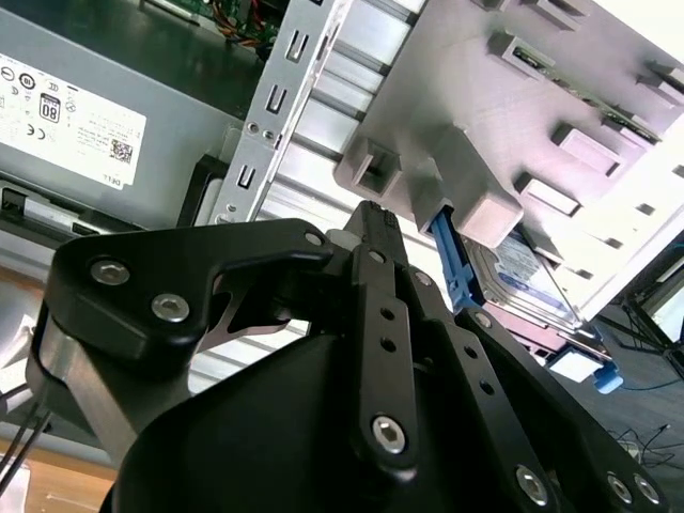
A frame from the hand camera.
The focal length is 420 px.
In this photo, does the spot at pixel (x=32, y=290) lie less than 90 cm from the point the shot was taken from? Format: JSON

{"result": true}

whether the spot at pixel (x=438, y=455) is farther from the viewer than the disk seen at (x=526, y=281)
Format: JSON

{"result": false}

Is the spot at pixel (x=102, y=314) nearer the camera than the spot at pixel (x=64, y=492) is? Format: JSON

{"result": true}

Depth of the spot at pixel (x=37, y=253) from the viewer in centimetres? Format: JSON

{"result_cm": 43}

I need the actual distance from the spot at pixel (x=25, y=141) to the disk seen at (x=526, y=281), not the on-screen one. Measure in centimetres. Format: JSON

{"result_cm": 30}

